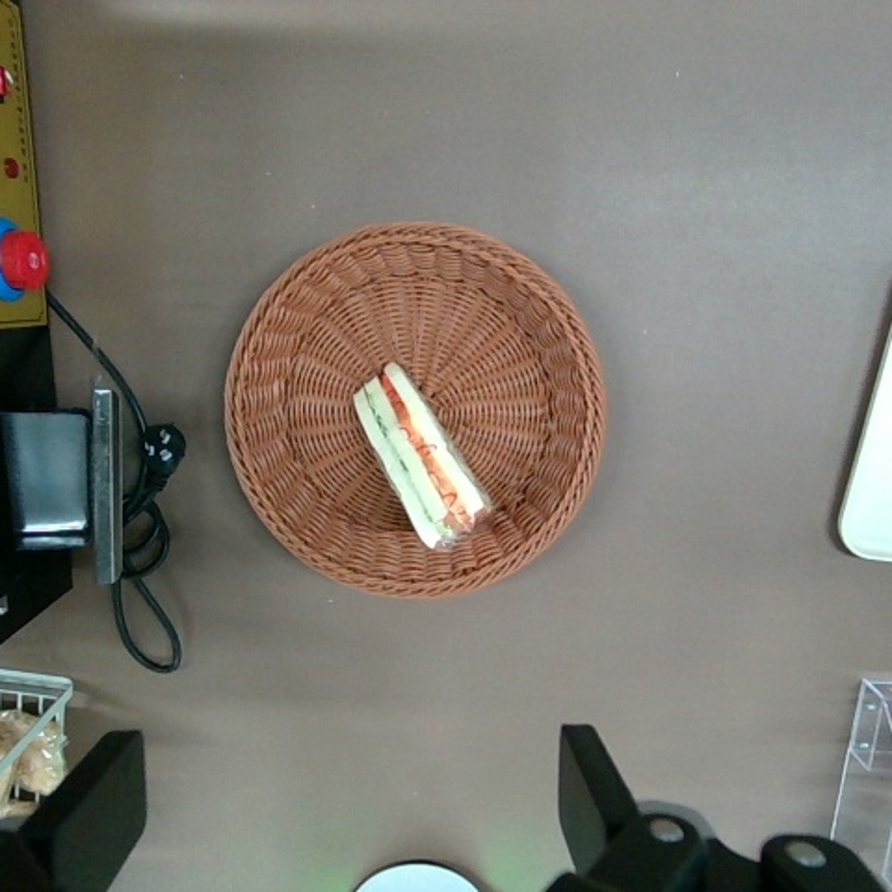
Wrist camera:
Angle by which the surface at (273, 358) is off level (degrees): 58 deg
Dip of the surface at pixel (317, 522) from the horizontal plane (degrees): 51 deg
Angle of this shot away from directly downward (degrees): 12 deg
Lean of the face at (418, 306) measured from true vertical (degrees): 86 deg
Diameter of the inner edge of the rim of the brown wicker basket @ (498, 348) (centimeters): 27.1 cm
